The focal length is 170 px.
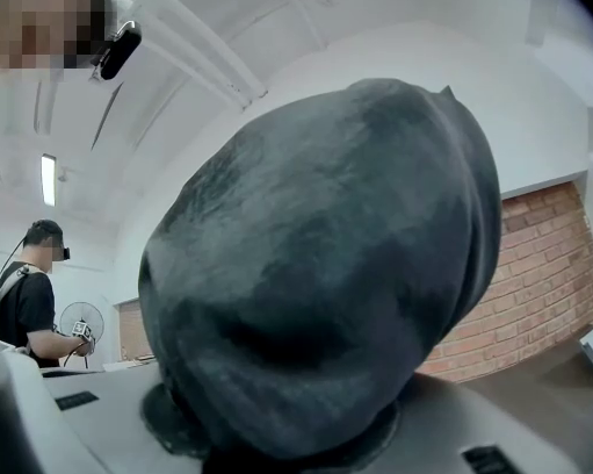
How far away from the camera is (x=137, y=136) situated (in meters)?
1.402

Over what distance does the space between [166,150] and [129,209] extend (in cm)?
163.1

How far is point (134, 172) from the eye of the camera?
175.9 cm

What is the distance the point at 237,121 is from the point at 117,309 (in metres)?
3.885

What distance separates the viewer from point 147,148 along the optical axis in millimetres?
1558

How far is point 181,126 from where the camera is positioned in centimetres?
150.3

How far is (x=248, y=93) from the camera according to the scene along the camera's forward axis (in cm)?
122.2

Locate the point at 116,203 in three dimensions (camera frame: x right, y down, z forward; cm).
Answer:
(-299.8, -65.1, 207.4)

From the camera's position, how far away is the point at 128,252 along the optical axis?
1971mm

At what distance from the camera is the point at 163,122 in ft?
4.544

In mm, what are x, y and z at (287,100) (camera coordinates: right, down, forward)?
(-43, -967, 1089)

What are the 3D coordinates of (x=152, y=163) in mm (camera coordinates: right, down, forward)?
(-1816, -1008, 1759)

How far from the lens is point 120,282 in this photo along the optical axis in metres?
1.976

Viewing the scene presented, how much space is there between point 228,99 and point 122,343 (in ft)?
13.503

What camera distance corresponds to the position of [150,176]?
1910mm
